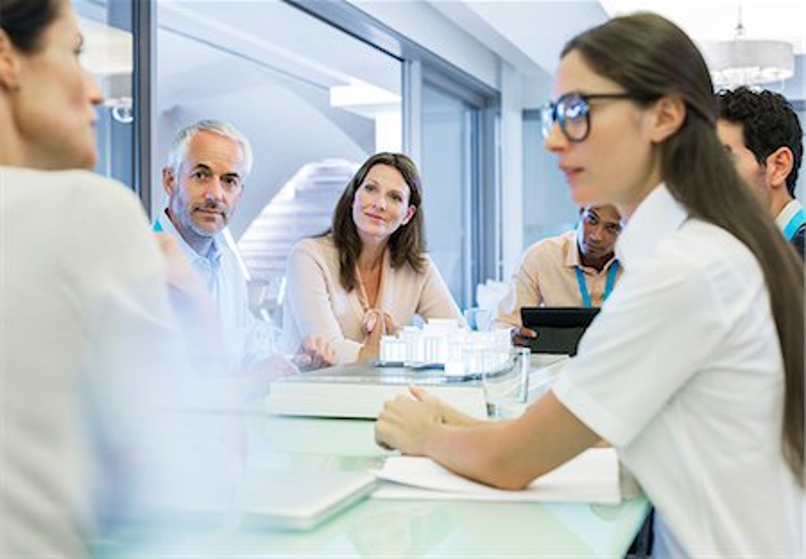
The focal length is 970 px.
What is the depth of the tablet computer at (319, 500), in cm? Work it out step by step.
Opposite edges: (245, 490), (374, 490)
True span ≈ 15.0 cm
Span in pixels = 374 - 245 = 129 px
Depth = focal length * true span / span in pixels = 970 * 15.0 / 129 = 112.8 cm
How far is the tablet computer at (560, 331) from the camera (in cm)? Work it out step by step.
Opposite edges: (520, 310), (600, 311)
True span ≈ 22.0 cm
Span in pixels = sqrt((600 - 520)^2 + (311 - 310)^2) = 80 px
Depth = focal length * true span / span in pixels = 970 * 22.0 / 80 = 266.8 cm
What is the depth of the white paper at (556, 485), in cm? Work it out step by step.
Opposite edges: (376, 476), (619, 476)
True span ≈ 31.5 cm
Span in pixels = 619 - 376 = 243 px
Depth = focal length * true span / span in pixels = 970 * 31.5 / 243 = 125.7 cm
